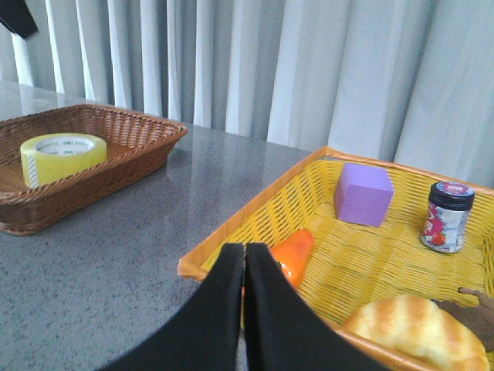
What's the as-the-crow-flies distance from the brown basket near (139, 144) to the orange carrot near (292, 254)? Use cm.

41.1 centimeters.

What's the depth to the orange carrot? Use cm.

37.8 centimeters.

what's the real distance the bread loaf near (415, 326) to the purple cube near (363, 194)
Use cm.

22.1 centimeters.

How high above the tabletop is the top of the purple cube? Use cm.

7.0 centimeters.

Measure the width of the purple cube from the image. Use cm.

7.5 centimeters.

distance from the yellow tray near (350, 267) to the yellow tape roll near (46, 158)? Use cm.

41.8 centimeters.

